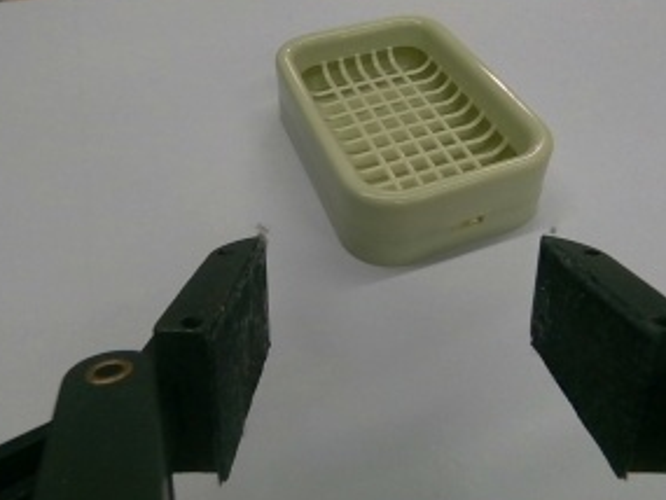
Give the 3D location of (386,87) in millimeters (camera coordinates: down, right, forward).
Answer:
(-79, 26, 244)

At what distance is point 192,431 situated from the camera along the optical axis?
0.074 meters

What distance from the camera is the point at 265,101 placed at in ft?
0.871

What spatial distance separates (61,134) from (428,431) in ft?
0.736

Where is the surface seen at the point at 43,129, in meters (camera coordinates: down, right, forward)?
(-0.061, -0.146, 0.259)

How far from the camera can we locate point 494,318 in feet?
0.580

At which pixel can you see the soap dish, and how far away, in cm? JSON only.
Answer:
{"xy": [414, 141], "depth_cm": 21.2}

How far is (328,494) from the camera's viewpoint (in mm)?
144

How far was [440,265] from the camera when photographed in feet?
0.634

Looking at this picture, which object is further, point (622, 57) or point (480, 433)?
point (622, 57)

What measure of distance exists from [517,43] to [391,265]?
18.3 cm

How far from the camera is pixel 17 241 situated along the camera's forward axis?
0.693 ft

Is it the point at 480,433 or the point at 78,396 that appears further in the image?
the point at 480,433

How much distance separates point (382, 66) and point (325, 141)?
0.087 meters

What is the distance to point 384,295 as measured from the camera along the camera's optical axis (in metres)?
0.186

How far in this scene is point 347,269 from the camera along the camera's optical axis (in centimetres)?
19.4

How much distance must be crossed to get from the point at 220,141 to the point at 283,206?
56 millimetres
